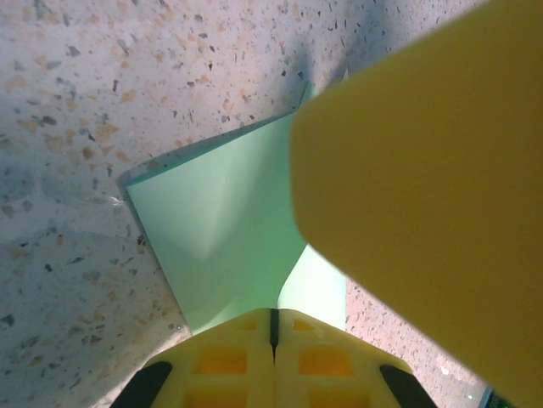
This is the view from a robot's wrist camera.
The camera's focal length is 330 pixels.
(1) Tell me the distance between the camera and pixel 67,117.
Solution: around 0.071 m
(2) Along the viewing direction, how far away is pixel 278,173?
Solution: around 0.114 m
(3) What distance is pixel 215,190 from the camera at?
Solution: around 0.097 m
(4) Q: distance between pixel 83,97 and pixel 215,190?
Solution: around 0.040 m
(5) How far off is pixel 278,173 from pixel 67,117?
Solution: around 0.064 m
(6) How far back from the lens is pixel 199,163?
Solution: around 0.093 m
(7) Estimate, in the real 3D scene, the distance from pixel 179,289 to pixel 199,163.
Solution: around 0.036 m
